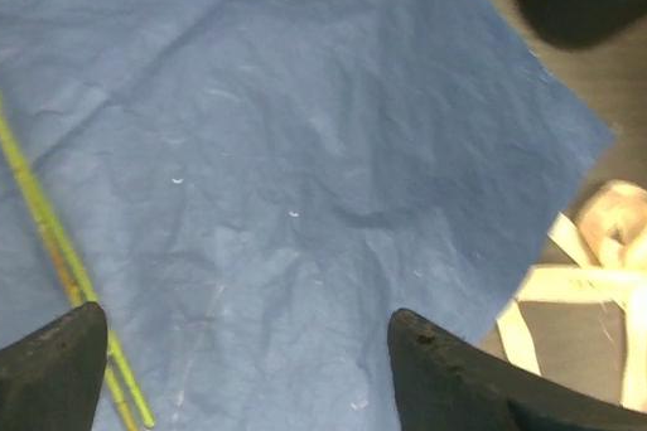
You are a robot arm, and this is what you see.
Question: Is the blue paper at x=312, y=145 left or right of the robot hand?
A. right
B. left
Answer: A

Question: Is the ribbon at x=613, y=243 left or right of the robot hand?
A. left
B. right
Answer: B

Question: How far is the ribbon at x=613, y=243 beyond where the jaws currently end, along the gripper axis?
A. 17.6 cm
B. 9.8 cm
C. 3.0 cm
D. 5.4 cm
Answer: A

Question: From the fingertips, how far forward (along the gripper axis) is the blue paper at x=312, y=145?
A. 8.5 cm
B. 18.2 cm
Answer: B

